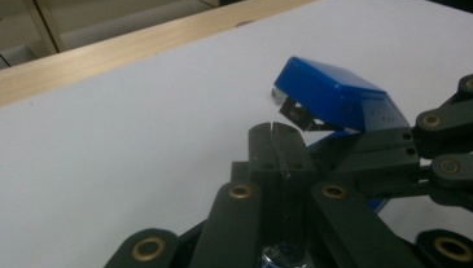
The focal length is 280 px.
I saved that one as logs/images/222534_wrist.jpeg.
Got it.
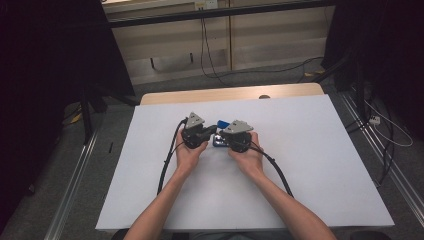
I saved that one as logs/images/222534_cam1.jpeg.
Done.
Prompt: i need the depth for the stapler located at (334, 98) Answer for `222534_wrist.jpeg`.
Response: Depth: 86 mm.

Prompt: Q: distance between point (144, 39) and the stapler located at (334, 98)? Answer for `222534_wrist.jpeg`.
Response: Around 309 mm.

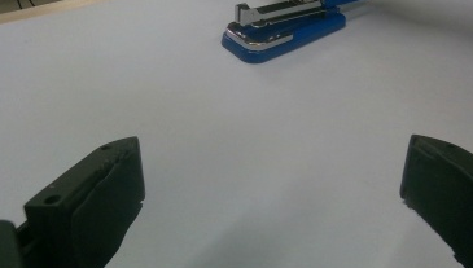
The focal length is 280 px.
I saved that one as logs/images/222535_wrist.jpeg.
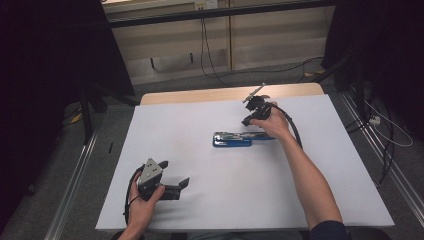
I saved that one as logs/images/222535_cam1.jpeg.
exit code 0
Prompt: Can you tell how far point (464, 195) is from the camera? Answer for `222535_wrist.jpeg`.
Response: That's 68 mm.

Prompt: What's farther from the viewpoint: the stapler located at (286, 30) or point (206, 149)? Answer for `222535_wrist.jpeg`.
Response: The stapler located at (286, 30) sits farther back.

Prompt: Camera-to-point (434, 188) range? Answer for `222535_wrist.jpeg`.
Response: About 77 mm.

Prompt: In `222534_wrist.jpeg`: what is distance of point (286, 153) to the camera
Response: It's roughly 70 mm from the lens.

